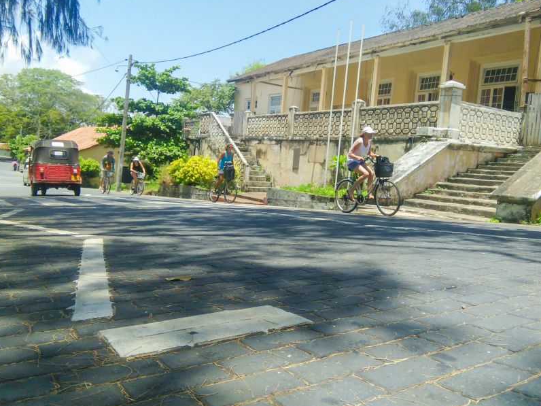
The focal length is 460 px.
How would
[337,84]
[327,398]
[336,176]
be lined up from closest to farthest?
1. [327,398]
2. [336,176]
3. [337,84]

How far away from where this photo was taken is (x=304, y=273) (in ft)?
12.3

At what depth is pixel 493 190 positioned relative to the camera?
1225cm

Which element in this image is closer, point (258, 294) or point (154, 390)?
point (154, 390)

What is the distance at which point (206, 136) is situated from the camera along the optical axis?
25011mm

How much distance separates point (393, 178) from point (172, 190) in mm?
13098

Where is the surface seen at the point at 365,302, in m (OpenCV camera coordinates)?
(0.61, 0.63, 2.97)

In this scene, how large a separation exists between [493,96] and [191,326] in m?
19.9

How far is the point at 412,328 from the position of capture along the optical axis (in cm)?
250

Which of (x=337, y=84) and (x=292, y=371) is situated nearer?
(x=292, y=371)

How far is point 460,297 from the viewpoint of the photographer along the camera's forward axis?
10.4ft

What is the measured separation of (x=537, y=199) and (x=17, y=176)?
4554cm

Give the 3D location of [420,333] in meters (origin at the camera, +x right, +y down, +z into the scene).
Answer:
(0.78, 0.68, 2.43)

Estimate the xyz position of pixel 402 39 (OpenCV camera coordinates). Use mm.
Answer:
(5448, -6723, 19049)

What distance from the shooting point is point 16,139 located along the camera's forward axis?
7010cm

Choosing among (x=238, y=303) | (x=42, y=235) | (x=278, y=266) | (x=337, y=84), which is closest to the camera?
(x=238, y=303)

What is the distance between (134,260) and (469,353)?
2.90 metres

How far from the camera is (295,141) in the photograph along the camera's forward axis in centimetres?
1927

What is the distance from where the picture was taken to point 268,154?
69.3 feet

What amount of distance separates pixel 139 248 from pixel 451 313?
308 centimetres

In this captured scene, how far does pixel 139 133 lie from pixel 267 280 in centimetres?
2925

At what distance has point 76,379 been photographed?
1814mm

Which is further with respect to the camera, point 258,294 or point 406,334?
point 258,294
